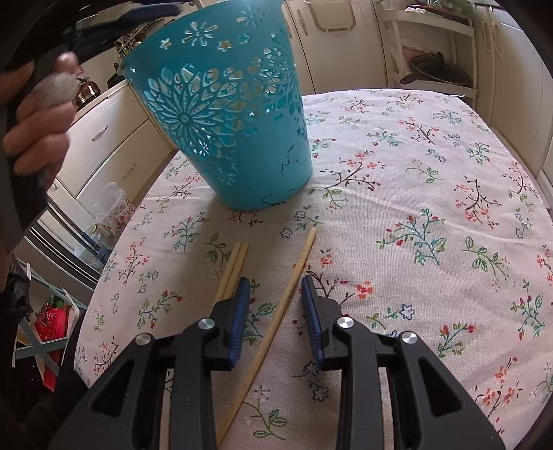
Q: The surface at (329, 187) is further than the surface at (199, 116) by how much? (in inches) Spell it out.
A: Three inches
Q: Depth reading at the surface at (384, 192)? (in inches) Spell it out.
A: Six inches
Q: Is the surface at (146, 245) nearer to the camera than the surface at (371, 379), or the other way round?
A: The surface at (371, 379)
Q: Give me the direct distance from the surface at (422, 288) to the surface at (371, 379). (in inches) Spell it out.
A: Three inches
